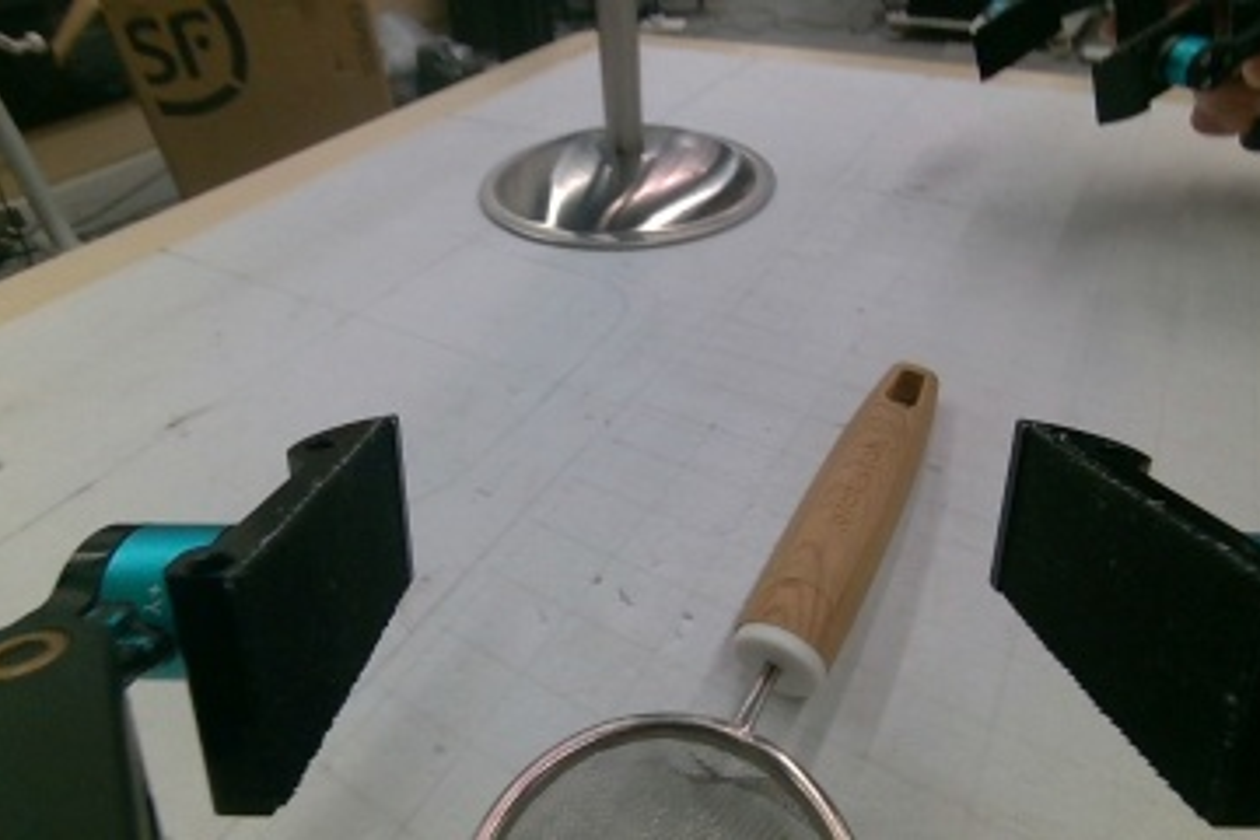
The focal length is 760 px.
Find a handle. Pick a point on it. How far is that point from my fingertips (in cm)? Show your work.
Where the fingertips would meet: pixel (696, 462), depth ≈ 11.2 cm
Handle: pixel (824, 561), depth ≈ 16.8 cm
Forward = object depth − fingertip depth = 16.8 − 11.2 = 5.6 cm
Right of the fingertips ≈ 3.4 cm
Down from the fingertips ≈ 2.6 cm
Straight-line distance = √(forward² + right² + down²) = √(5.6² + 3.4² + 2.6²) = 7.0 cm
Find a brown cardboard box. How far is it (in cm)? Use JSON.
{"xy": [257, 71], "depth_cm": 161.4}
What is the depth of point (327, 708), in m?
0.08
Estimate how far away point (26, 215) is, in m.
1.88
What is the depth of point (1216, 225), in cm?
32.5
